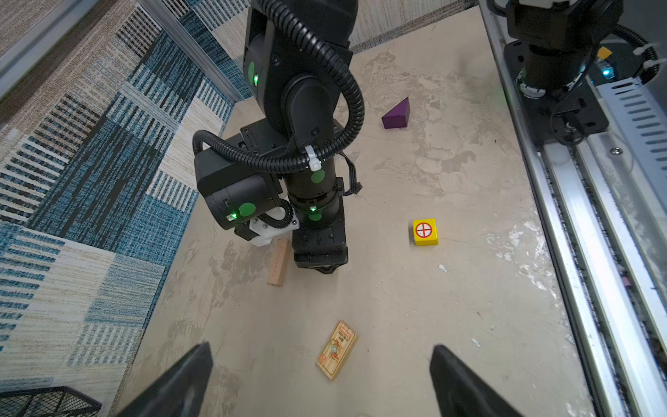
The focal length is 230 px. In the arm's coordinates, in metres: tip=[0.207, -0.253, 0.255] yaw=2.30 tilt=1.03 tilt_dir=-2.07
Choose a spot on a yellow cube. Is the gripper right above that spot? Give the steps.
Yellow cube: at (425, 230)
Going straight down, the gripper lands at: (416, 330)
Offset right in the picture: about 0.033 m
Offset up in the picture: about 0.112 m
Picture right, in the arm's axes = (cos(yaw), sin(yaw)) = (cos(2.30), sin(2.30)) = (-0.666, 0.746)
Picture up, in the arm's axes = (-sin(yaw), cos(yaw)) = (-0.746, -0.666)
Move = offset right * picture right + offset up * picture up = 0.033 * (-0.666, 0.746) + 0.112 * (-0.746, -0.666) = (-0.106, -0.050) m
New position = tip + move = (0.207, -0.253) + (-0.106, -0.050) = (0.101, -0.303) m
Length of the move = sqrt((-0.106)^2 + (-0.050)^2) = 0.117 m
Lined up (within 0.02 m)? 0.117 >= 0.02, so no
